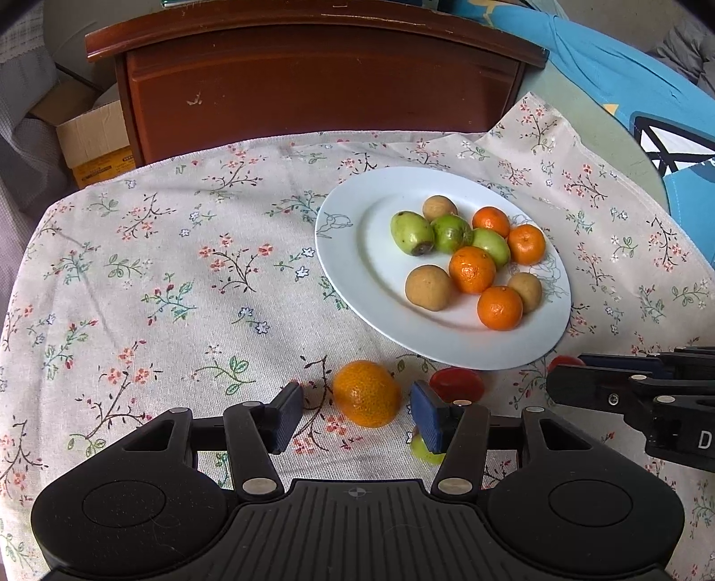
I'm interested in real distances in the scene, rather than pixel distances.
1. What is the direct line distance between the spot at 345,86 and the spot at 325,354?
0.263 m
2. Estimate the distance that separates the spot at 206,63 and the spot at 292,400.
0.283 m
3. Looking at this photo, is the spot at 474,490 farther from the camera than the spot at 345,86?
no
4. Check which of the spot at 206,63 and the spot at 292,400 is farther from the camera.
the spot at 206,63
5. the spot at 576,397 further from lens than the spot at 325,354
no
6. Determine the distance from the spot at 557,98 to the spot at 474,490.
0.430 m
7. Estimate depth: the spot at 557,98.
0.289 m
